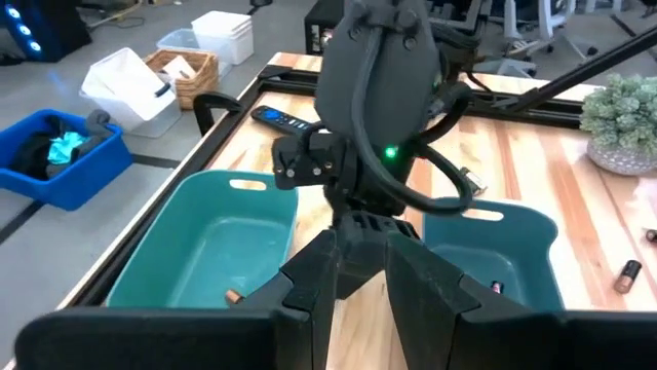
Operator: Determine whether the teal bin @ <213, 248> is within 80 cm of the end-effector fingertips. Answer yes or no.
Robot: yes
Operator: Determine whether the black-and-copper battery @ <623, 283> is within 30 cm of the end-effector fingertips. Answer yes or no.
Robot: no
